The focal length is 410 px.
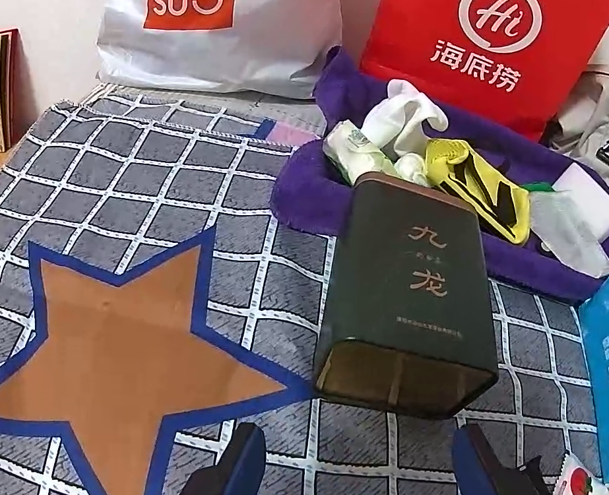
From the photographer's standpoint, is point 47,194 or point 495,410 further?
point 47,194

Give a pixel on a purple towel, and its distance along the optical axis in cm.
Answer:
[312, 193], 26.2 cm

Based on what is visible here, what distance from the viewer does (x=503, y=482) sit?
0.236ft

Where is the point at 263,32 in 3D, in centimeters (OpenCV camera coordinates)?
(-4.1, -19.2, 32.2)

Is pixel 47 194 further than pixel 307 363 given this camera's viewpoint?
Yes

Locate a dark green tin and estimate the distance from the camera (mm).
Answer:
[408,299], 175 mm

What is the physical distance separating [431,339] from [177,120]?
0.956ft

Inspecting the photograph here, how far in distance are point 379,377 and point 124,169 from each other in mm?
244

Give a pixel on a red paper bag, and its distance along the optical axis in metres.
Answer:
(497, 2), 0.320 metres

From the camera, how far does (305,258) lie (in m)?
0.261

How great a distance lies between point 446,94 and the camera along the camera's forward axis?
0.408 m

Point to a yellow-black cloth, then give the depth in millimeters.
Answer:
(486,187), 313 millimeters

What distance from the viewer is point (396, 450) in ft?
0.609

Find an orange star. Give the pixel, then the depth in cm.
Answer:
(114,333), 20.2 cm

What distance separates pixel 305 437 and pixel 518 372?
154mm

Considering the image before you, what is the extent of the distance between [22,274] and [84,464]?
127 mm

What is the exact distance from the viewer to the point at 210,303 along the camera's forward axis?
22.7cm

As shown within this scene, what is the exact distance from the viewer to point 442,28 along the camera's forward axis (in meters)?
0.357

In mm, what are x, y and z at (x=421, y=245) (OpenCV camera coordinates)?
(59, -2, 201)

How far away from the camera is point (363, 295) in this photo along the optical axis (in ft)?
0.570

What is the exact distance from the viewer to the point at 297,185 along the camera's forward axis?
0.264 metres

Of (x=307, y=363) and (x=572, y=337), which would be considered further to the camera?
(x=572, y=337)
